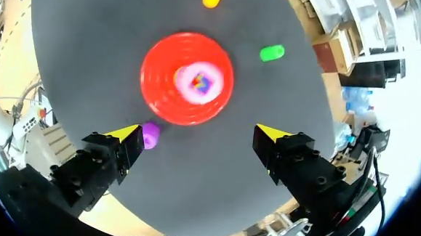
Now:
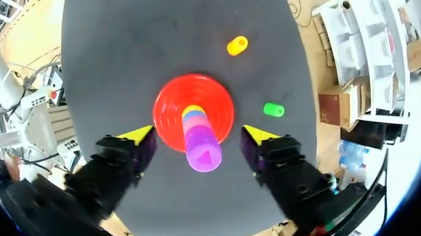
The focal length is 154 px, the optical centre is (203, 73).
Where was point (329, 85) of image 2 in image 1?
[315, 36]
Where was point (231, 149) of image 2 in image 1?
[238, 109]
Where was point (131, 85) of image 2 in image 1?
[112, 67]
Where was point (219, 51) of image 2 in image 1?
[195, 6]
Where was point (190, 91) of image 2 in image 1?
[176, 52]
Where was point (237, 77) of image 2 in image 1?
[222, 27]
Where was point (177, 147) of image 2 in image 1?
[179, 121]
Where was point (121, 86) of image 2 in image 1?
[102, 72]
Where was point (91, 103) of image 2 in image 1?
[76, 103]
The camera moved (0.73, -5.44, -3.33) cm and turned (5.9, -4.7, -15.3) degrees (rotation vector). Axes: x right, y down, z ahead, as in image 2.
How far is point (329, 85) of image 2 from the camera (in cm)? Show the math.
Match in image 1: (315, 36)
Lens distortion: too large to triangulate
Estimated depth ≈ 118.3 cm
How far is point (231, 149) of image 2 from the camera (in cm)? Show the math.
Match in image 1: (238, 109)
Lens distortion: too large to triangulate
Estimated depth ≈ 32.5 cm
